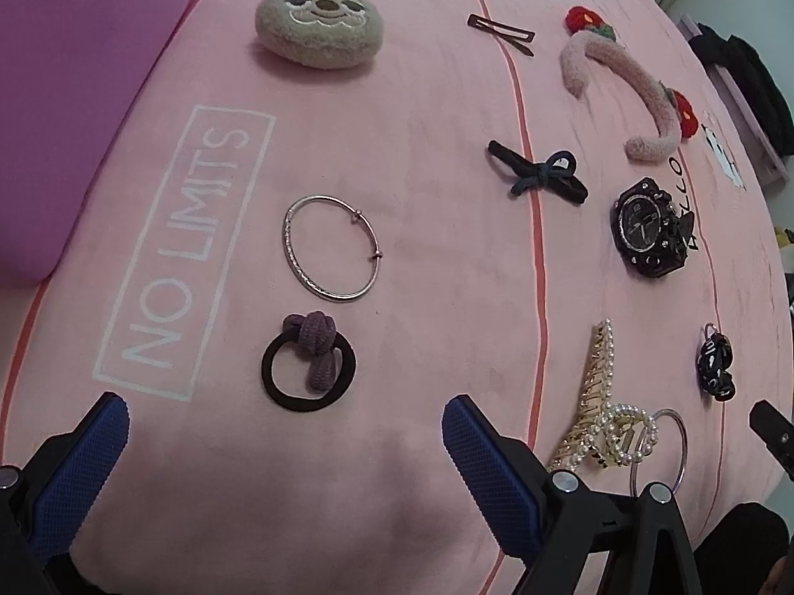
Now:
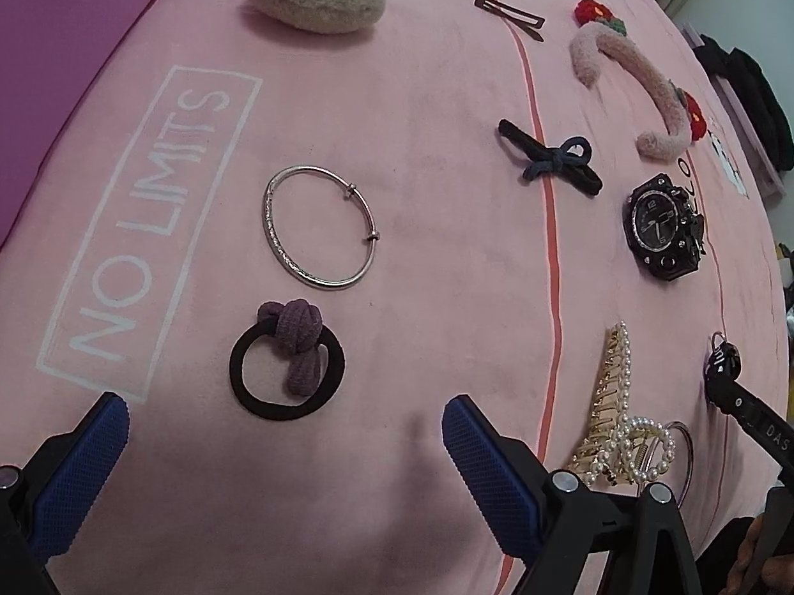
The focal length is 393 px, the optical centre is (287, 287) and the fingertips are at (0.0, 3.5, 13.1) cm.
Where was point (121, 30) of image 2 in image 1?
[144, 69]
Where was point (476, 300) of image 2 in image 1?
[469, 307]
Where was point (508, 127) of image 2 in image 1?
[497, 147]
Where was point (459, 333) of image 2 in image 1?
[456, 338]
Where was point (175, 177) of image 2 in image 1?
[206, 209]
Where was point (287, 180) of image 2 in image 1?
[303, 209]
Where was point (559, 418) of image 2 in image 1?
[547, 409]
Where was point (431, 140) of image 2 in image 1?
[428, 164]
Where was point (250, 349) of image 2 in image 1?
[278, 354]
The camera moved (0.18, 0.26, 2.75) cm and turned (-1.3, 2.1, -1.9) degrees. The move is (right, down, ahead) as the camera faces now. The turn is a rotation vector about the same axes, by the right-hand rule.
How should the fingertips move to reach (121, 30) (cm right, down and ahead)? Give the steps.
Same point in image 1: (144, 69)
Lens distortion: too large to triangulate
Depth: about 16.7 cm
Right of the camera: about -9.1 cm
Down from the camera: about -14.1 cm
From the fingertips = (right, down, depth) - fingertips = (-9.1, -14.1, 16.7) - (0.0, 3.5, 13.1) = (-9.1, -17.6, 3.6) cm
Is that point where the fingertips would close? no
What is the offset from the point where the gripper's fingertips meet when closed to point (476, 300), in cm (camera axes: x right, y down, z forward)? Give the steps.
Same point in image 1: (469, 307)
Lens distortion: large, but it mostly cancels out here
Corrected for the turn = (469, 307) rotated by (1.3, -2.1, 1.9) degrees = (451, 304)
Shift in x = 451 - 476 = -25 px
Pixels from centre = 451 - 287 = 164 px
Depth = (focal length * move right - pixels from centre * move ahead) / shift = (393 * 0.18 - 164 * 2.75) / (-25) = (70.74 - 451) / (-25) = -380.26 / (-25) = 15.2 cm
Right of the camera: about 8.0 cm
Down from the camera: about 0.6 cm
From the fingertips = (right, down, depth) - fingertips = (8.0, 0.6, 15.2) - (0.0, 3.5, 13.1) = (8.0, -2.9, 2.1) cm
Is that point where the fingertips would close? no
